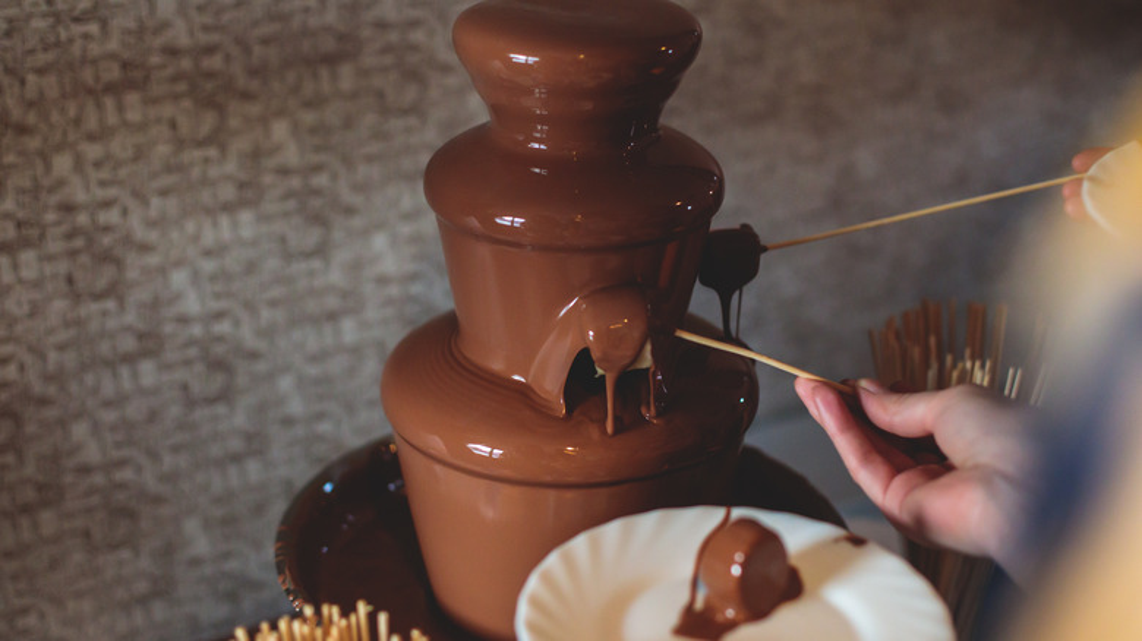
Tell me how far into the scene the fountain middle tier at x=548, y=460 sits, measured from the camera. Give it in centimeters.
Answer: 61.0
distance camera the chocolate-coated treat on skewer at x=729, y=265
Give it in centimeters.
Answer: 67.7
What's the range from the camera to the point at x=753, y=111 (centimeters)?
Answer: 91.2
